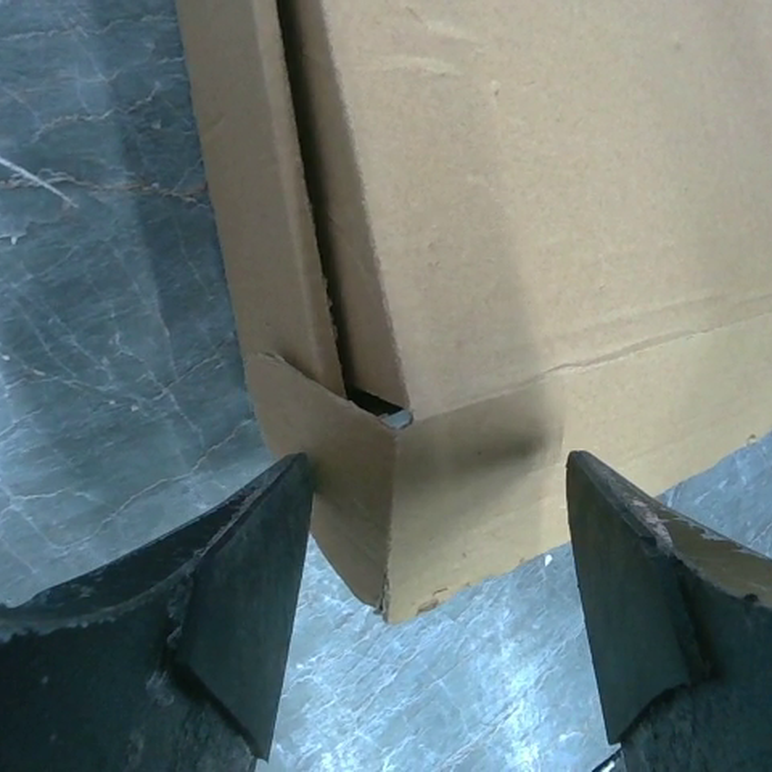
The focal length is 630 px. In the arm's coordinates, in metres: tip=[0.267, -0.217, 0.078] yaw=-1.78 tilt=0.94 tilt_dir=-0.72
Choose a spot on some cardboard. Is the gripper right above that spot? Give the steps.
Cardboard: at (529, 232)
Going straight down, the gripper lands at: (430, 466)
Error right in the image: about 0.012 m
Error up in the image: about 0.053 m
Image right, in the arm's axes = (cos(yaw), sin(yaw)) = (cos(-1.78), sin(-1.78)) = (-0.208, -0.978)
Image up, in the arm's axes = (-sin(yaw), cos(yaw)) = (0.978, -0.208)
Move = error right * image right + error up * image up = 0.012 * (-0.208, -0.978) + 0.053 * (0.978, -0.208) = (0.049, -0.023) m
New position = tip + move = (0.267, -0.217) + (0.049, -0.023) = (0.316, -0.240) m
Length of the move = sqrt(0.049^2 + (-0.023)^2) = 0.054 m
Lined up (within 0.02 m)? 0.054 >= 0.02, so no
